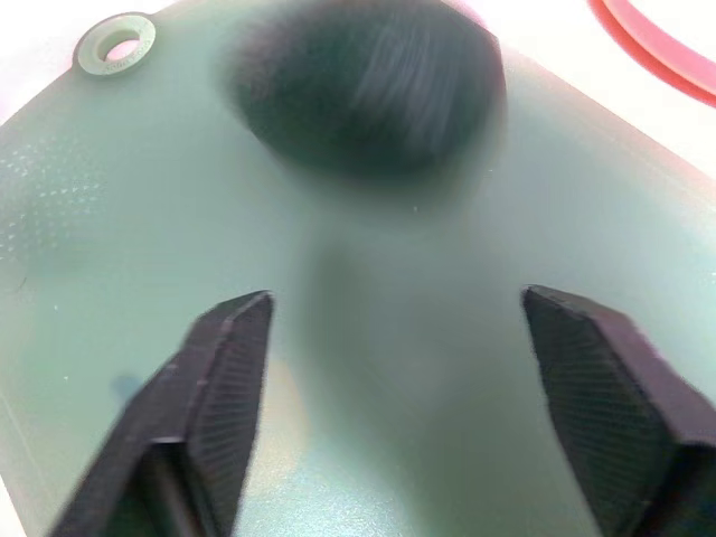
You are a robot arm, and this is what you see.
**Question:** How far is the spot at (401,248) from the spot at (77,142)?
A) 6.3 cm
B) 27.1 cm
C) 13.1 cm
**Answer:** C

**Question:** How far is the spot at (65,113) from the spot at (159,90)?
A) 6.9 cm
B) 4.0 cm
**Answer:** B

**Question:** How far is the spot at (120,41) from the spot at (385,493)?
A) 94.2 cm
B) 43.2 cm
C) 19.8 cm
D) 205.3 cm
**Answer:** C

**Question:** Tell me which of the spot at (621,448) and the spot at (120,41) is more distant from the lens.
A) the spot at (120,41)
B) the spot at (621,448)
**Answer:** A

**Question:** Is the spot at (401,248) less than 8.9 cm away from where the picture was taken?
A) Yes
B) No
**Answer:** B

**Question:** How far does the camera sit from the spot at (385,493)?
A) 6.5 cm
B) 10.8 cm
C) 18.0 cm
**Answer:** B

